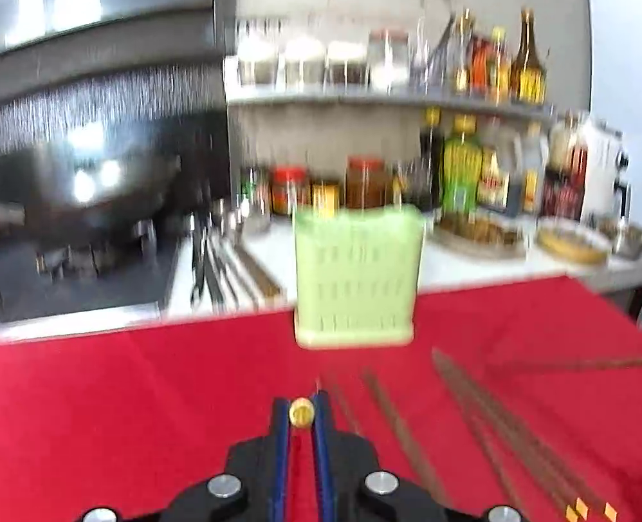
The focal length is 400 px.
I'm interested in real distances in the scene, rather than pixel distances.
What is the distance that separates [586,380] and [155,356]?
504 mm

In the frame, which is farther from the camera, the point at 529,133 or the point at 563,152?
the point at 529,133

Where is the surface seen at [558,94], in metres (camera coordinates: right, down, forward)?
(0.707, -0.518, 0.961)

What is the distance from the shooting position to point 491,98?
0.810 meters

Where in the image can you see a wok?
[91, 188]

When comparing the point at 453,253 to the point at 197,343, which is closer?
the point at 197,343

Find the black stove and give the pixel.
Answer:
[39,279]

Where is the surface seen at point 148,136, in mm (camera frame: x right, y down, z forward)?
(-367, -281, 781)

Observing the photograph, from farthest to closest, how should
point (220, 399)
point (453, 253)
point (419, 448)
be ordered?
point (453, 253), point (220, 399), point (419, 448)

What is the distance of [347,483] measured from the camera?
77 mm

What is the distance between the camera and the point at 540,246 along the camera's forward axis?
0.758 meters

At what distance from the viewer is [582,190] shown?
81.3 cm

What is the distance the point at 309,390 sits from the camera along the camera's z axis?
0.372 m

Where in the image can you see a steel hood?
(39, 9)

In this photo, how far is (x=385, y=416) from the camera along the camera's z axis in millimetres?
339

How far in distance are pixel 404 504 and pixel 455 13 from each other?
1.065 meters

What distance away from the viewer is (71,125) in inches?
28.22

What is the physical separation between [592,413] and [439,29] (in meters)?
0.886

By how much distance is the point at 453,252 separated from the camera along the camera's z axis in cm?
71.1

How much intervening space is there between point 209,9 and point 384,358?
29.05 inches
